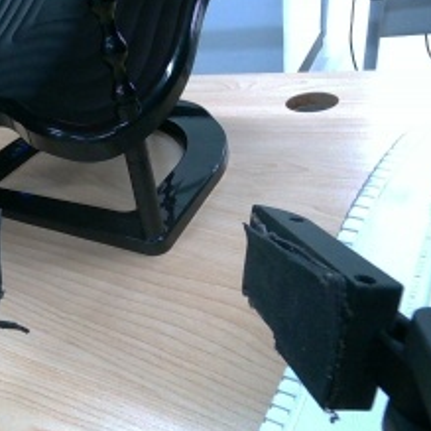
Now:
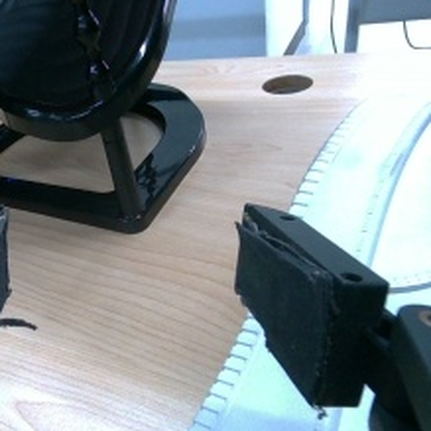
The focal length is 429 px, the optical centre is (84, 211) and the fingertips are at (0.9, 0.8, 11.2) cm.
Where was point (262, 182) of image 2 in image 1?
[288, 204]
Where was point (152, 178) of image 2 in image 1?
[173, 197]
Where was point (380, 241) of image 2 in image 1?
out of view
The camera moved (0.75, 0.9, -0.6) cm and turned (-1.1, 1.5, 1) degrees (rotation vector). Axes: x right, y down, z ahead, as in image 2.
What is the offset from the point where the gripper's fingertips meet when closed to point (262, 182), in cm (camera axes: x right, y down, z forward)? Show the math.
Same point in image 1: (288, 204)
Lens distortion: small, but the shift is too small to rely on once the turn is undone
Depth by eye ≈ 33.4 cm
Right of the camera = (x - centre x) · depth / focal length = (262 - 84) · 33.4 / 429 = 13.9 cm
Down from the camera = (y - centre y) · depth / focal length = (182 - 211) · 33.4 / 429 = -2.3 cm
From the fingertips = (right, down, depth) - fingertips = (13.9, -2.3, 33.4) - (0.9, 0.8, 11.2) = (13.0, -3.1, 22.2) cm
Between the fingers? no
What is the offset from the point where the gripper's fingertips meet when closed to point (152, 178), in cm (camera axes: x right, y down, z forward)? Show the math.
Same point in image 1: (173, 197)
Lens distortion: small
With the camera's turn undone = (173, 197) rotated by (1.1, -1.5, -1) degrees = (161, 187)
Disparity in x = 161 - 152 = 9 px, too small to triangulate
Depth by eye ≈ 35.6 cm
Right of the camera = (x - centre x) · depth / focal length = (152 - 84) · 35.6 / 429 = 5.6 cm
Down from the camera = (y - centre y) · depth / focal length = (178 - 211) · 35.6 / 429 = -2.7 cm
From the fingertips = (right, down, depth) - fingertips = (5.6, -2.7, 35.6) - (0.9, 0.8, 11.2) = (4.7, -3.5, 24.4) cm
Between the fingers? no
